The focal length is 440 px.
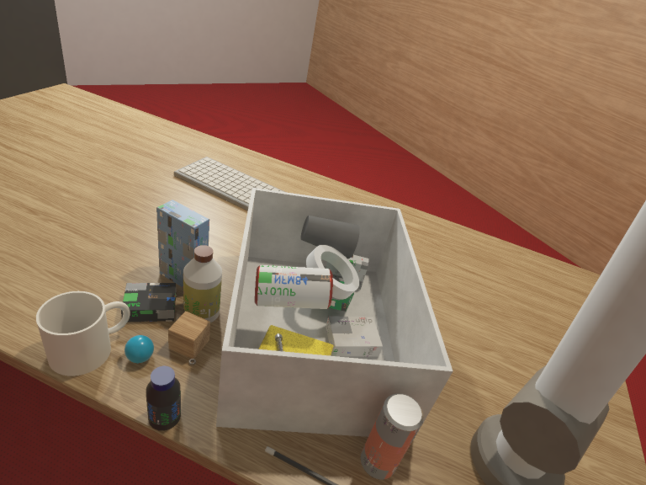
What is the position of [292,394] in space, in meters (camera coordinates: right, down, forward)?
(-0.042, 0.206, 0.595)

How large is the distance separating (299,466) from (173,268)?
1.392 feet

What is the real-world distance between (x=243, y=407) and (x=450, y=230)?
31.32 inches

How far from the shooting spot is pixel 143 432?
0.629 meters

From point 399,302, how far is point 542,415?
1.020 feet

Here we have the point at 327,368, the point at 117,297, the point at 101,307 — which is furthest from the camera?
the point at 117,297

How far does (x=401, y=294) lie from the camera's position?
2.617 ft

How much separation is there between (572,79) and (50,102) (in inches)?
99.65

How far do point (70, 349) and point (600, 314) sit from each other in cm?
68.2

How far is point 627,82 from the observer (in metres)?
2.242

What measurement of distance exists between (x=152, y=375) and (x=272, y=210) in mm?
408

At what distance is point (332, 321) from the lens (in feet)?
2.630

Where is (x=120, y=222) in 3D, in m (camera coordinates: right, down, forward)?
(-0.443, -0.043, 0.965)

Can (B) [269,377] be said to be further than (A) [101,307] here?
No

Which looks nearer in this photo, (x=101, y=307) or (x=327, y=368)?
(x=327, y=368)

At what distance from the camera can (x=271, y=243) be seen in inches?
36.64

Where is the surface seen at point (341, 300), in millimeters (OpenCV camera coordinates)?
(33, 107, 811)

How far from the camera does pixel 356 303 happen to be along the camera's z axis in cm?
89.4

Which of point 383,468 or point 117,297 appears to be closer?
point 383,468

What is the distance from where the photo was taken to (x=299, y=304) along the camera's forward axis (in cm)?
69.8

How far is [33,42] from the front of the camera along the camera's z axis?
135.5 cm

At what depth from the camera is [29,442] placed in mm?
1277

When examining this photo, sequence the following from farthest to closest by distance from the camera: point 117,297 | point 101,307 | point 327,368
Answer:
point 117,297 → point 101,307 → point 327,368
